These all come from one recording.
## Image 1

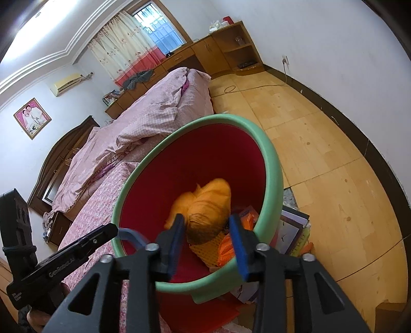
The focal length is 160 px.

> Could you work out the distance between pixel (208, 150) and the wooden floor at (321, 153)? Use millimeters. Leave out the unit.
756
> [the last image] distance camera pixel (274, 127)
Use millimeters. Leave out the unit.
997
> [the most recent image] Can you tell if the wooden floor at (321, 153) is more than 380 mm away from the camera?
Yes
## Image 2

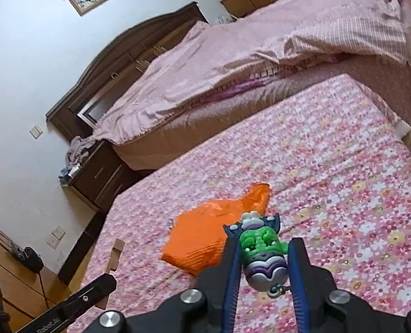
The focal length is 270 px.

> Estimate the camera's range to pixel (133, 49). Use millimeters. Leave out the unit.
2402
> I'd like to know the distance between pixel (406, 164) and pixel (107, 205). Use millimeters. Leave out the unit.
1955
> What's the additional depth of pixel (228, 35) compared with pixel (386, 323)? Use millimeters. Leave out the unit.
1836
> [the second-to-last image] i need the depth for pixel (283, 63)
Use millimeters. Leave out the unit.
1069
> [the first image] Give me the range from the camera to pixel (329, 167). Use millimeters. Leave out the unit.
618
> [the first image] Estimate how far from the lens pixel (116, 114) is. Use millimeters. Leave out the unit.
2908
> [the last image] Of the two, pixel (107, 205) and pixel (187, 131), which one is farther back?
pixel (107, 205)
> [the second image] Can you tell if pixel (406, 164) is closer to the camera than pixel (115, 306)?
Yes
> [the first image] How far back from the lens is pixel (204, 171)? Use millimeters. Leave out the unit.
301
